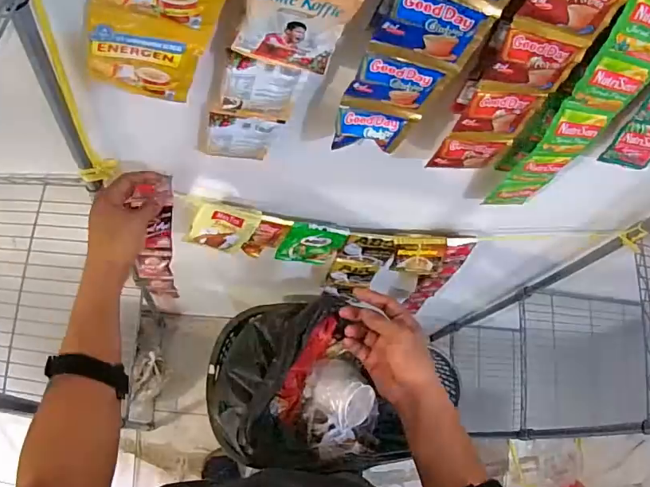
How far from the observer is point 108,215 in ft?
1.564

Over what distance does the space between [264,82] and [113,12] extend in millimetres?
163

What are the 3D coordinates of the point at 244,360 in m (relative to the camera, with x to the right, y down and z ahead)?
(-0.161, 0.235, 0.953)

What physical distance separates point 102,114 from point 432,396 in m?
0.487

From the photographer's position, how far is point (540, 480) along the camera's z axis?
145.2cm

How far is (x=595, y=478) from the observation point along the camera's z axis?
1.431 metres

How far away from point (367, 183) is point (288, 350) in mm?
383

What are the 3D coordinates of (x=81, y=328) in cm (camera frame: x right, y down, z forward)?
(-23.0, 7.8, 41.7)

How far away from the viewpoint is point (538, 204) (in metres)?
0.759

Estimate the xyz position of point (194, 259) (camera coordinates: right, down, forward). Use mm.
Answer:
(-292, 35, 1068)

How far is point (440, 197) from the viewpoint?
2.452 ft

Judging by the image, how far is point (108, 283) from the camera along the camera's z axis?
0.442 m

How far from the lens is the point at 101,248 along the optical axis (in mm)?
451

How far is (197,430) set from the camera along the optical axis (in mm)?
1308

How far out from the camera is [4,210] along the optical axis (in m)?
0.609
